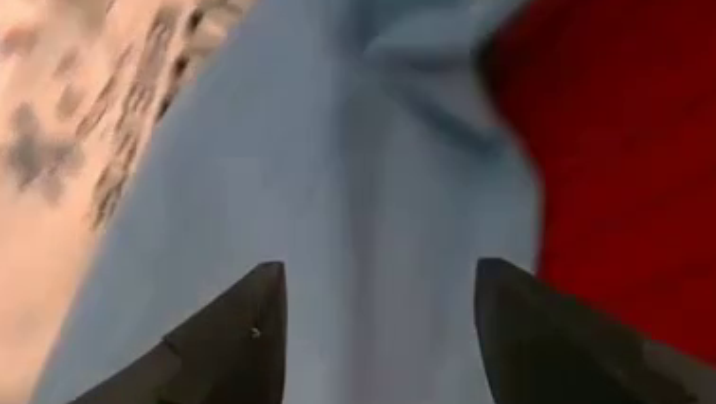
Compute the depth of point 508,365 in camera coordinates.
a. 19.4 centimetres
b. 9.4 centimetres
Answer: b
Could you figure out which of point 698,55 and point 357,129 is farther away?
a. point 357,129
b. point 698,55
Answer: a
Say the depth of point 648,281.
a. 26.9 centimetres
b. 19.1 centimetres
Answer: a
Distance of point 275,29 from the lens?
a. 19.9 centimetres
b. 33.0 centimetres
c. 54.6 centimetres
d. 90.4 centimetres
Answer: b
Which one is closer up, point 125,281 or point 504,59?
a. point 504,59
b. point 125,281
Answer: b
